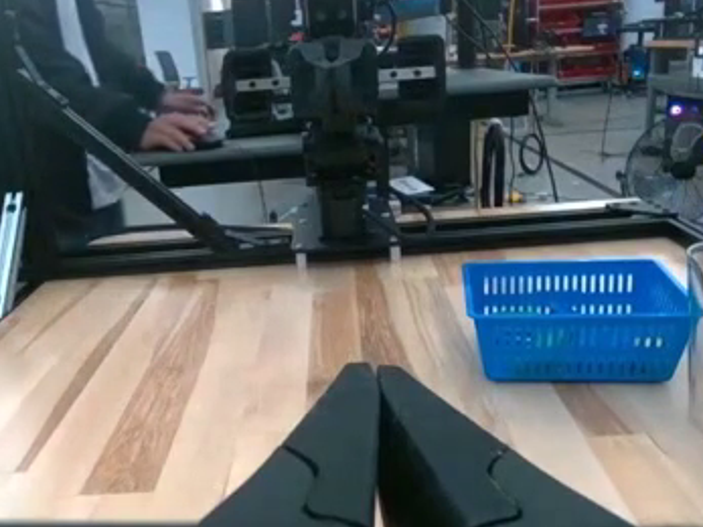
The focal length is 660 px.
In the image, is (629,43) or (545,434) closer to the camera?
(545,434)

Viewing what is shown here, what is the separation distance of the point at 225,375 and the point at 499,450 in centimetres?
46.0

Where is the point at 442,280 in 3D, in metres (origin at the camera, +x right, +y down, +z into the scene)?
(0.092, 0.018, 0.682)

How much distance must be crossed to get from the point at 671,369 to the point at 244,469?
29.5 cm

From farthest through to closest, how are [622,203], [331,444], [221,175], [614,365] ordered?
[221,175] > [622,203] > [614,365] > [331,444]

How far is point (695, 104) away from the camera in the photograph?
12.078ft

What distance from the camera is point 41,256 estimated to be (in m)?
0.753

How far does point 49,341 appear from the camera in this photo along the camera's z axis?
0.594m

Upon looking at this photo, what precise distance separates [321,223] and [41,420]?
1.317 ft

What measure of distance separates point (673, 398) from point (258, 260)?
1.525ft

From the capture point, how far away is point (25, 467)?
1.340ft

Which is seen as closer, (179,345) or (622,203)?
(179,345)

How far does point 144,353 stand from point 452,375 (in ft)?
0.866

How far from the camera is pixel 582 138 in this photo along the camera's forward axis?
13.871ft

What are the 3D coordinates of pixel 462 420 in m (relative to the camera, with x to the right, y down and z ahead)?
(0.014, 0.019, 0.081)

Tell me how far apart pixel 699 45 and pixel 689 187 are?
100.0cm

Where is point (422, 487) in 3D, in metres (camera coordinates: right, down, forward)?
(0.008, 0.025, 0.072)

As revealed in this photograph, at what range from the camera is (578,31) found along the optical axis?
4.537m

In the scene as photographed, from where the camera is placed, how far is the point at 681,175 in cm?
349.4

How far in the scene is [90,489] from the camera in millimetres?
383

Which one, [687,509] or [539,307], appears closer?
[687,509]

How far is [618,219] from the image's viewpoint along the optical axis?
30.73 inches

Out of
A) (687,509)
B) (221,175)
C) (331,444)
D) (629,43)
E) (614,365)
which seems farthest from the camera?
(629,43)
